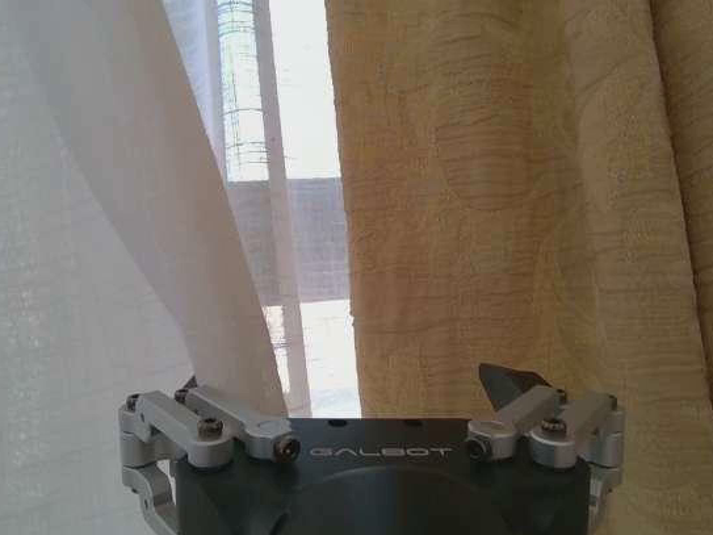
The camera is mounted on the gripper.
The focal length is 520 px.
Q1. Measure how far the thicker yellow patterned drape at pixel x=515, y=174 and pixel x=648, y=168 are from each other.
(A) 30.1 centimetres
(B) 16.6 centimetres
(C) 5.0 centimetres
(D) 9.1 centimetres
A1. (D) 9.1 centimetres

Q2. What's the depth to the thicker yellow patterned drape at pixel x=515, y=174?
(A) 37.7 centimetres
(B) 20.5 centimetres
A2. (A) 37.7 centimetres

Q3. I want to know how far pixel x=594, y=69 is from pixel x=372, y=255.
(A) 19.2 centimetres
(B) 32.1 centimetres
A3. (A) 19.2 centimetres

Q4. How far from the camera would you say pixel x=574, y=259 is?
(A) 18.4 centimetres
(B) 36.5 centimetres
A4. (B) 36.5 centimetres

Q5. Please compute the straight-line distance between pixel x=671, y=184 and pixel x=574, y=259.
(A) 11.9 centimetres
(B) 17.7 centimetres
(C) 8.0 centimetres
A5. (C) 8.0 centimetres

